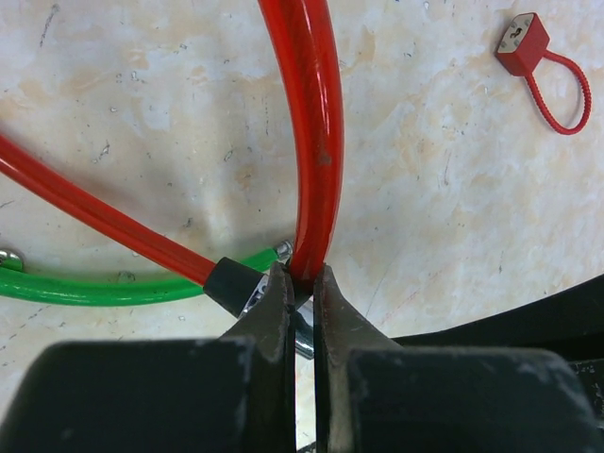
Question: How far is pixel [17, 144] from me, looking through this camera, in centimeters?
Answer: Somewhere near 16.0 centimeters.

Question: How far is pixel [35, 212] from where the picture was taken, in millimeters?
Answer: About 168 millimeters.

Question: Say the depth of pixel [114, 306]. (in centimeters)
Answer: It's 18.3 centimeters away.

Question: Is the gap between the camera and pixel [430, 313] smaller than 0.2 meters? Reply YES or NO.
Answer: NO

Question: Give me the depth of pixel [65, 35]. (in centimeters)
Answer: Around 16.0 centimeters.

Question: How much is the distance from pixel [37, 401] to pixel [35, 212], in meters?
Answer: Just about 0.172 meters.

